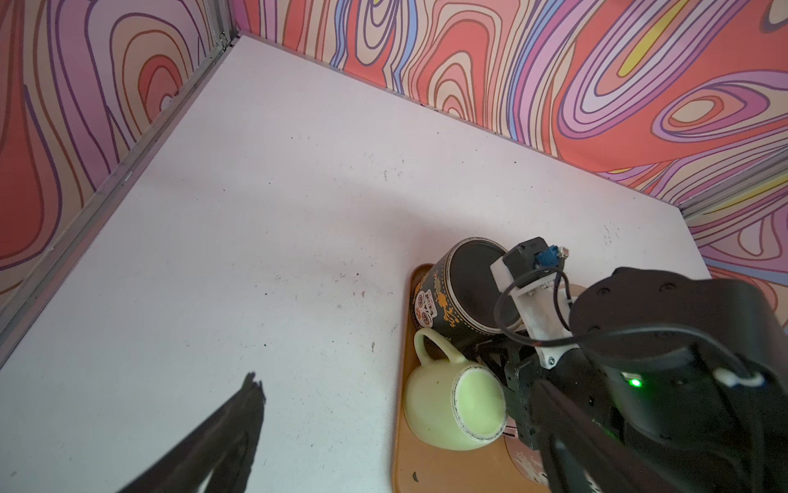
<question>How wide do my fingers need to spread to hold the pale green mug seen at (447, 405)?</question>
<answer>10.9 centimeters</answer>
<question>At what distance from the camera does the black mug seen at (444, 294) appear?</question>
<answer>29.4 centimeters</answer>
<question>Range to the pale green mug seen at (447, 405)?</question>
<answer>24.3 centimeters</answer>
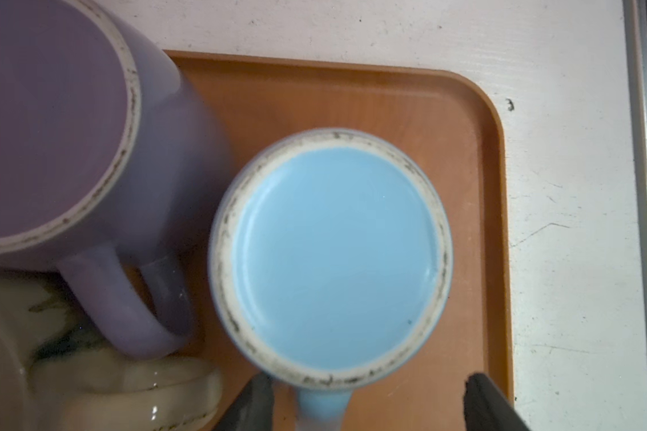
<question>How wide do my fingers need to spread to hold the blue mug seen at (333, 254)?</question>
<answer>5.7 centimeters</answer>
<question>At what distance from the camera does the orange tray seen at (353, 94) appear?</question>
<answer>20.3 centimeters</answer>
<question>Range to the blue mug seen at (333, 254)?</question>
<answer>9.3 centimeters</answer>
